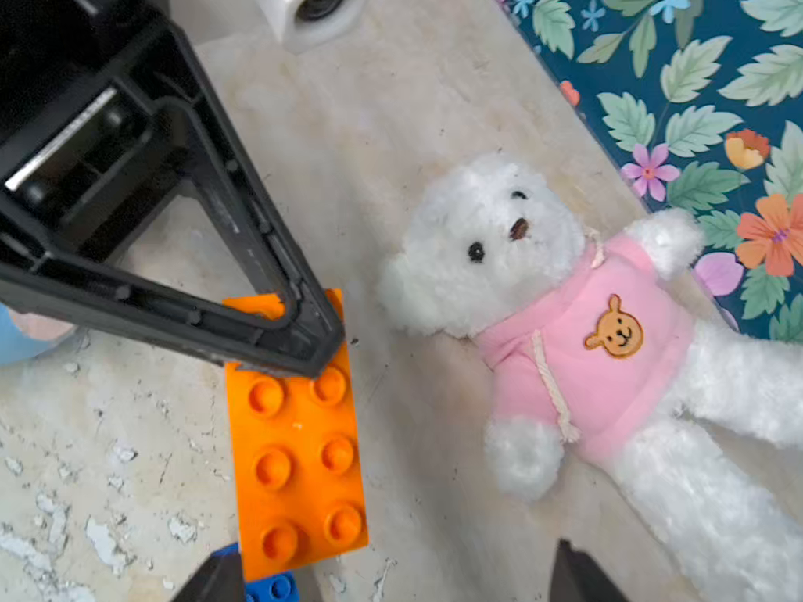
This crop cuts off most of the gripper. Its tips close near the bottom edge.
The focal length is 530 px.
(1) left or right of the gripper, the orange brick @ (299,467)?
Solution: left
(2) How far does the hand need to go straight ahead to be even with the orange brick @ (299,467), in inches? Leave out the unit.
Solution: 1.3
